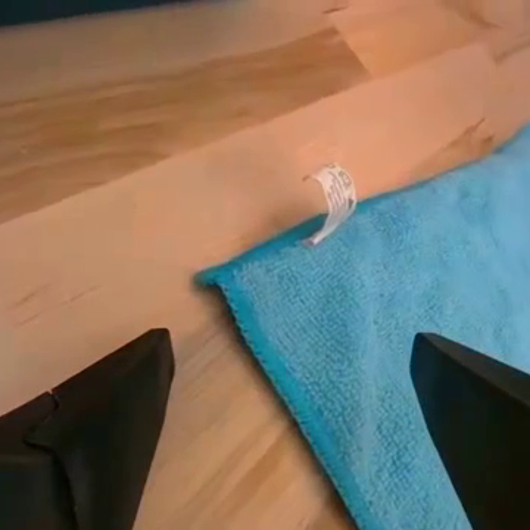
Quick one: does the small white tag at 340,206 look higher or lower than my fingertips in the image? higher
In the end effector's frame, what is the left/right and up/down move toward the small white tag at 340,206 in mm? 17 to the right, 23 up
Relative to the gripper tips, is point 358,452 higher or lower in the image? lower
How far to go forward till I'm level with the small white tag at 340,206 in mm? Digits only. 51
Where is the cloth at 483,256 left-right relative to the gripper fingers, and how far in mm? 84 to the right
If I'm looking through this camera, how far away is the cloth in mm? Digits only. 194
